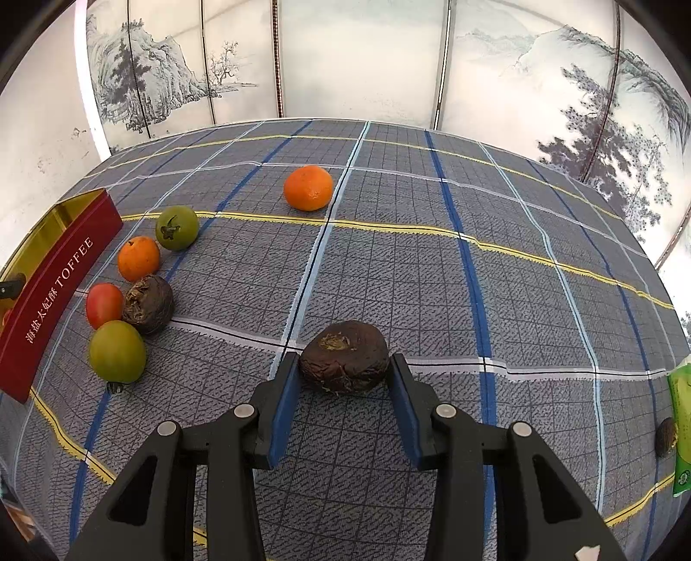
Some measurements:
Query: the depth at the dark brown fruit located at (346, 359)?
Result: 0.104 metres
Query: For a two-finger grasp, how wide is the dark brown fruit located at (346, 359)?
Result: 0.037 metres
